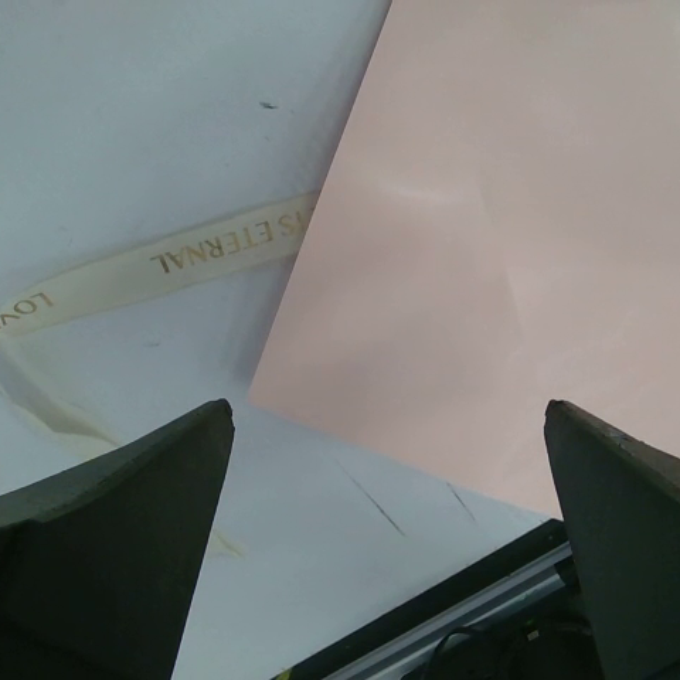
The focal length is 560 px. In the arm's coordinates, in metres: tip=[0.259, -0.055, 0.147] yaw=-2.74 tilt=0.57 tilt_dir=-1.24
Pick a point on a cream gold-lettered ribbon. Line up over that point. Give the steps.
Cream gold-lettered ribbon: at (208, 251)
Where the gripper would land: (377, 305)
Gap right in the picture ≈ -0.078 m
Gap up in the picture ≈ 0.027 m
Picture right, in the arm's axes = (cos(yaw), sin(yaw)) = (cos(-2.74), sin(-2.74)) = (-0.920, -0.391)
Picture up, in the arm's axes = (-sin(yaw), cos(yaw)) = (0.391, -0.920)
Move = gap right · picture right + gap up · picture up = -0.078 · (-0.920, -0.391) + 0.027 · (0.391, -0.920) = (0.082, 0.006) m
New position = tip + move = (0.259, -0.055) + (0.082, 0.006) = (0.341, -0.049) m
Distance to move = √(0.082² + 0.006²) = 0.082 m
Lined up to begin with (within 0.02 m)? 0.082 ≥ 0.02, so no
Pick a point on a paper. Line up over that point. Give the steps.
Paper: at (580, 206)
Where the gripper would land: (377, 305)
Gap right in the picture ≈ 0.092 m
Gap up in the picture ≈ 0.046 m
Picture right, in the arm's axes = (cos(yaw), sin(yaw)) = (cos(-2.74), sin(-2.74)) = (-0.920, -0.391)
Picture up, in the arm's axes = (-sin(yaw), cos(yaw)) = (0.391, -0.920)
Move = gap right · picture right + gap up · picture up = 0.092 · (-0.920, -0.391) + 0.046 · (0.391, -0.920) = (-0.067, -0.078) m
New position = tip + move = (0.259, -0.055) + (-0.067, -0.078) = (0.192, -0.133) m
Distance to move = √((-0.067)² + (-0.078)²) = 0.103 m
Lined up to begin with (within 0.02 m)? 0.103 ≥ 0.02, so no
